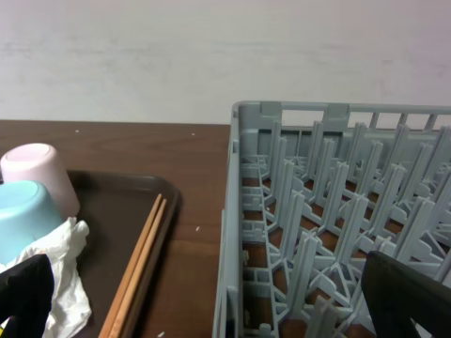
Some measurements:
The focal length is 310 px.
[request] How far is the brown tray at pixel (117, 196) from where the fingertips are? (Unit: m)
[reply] 0.329
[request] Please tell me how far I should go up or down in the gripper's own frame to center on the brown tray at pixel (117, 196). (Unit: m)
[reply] 0.130 down
